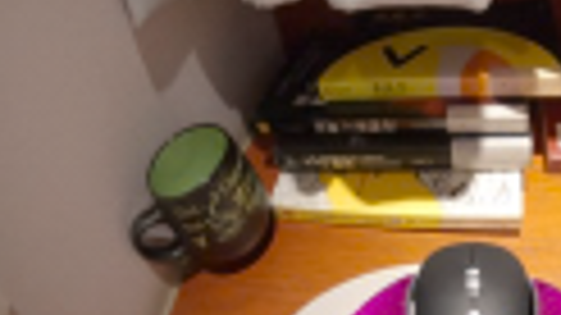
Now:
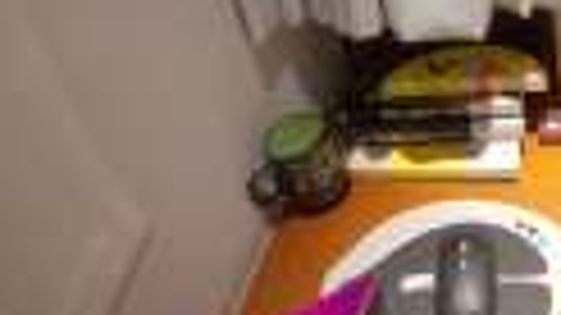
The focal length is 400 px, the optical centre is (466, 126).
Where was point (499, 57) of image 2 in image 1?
[493, 44]
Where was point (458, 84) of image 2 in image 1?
[431, 83]
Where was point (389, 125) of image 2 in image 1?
[328, 142]
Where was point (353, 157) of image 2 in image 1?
[277, 189]
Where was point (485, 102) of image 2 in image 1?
[472, 112]
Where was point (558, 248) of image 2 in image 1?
out of view
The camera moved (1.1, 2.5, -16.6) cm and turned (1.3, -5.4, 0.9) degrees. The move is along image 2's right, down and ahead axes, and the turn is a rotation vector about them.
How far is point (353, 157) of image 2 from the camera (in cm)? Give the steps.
In image 1: (277, 189)
Lens distortion: too large to triangulate
Depth ≈ 50.5 cm
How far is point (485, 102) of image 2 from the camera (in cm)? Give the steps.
In image 1: (472, 112)
Lens distortion: small
Corrected for the turn = (472, 112) rotated by (-1.3, 5.4, -0.9) degrees = (510, 121)
Parallax in x = 510 - 485 = 25 px
Pixels from centre = 510 - 466 = 44 px
Depth = (focal length × move right - pixels from centre × move ahead) / parallax = (400 × 1.1 - 44 × (-16.6)) / 25 = (440 - (-730.4)) / 25 = 1170.4 / 25 = 46.8 cm
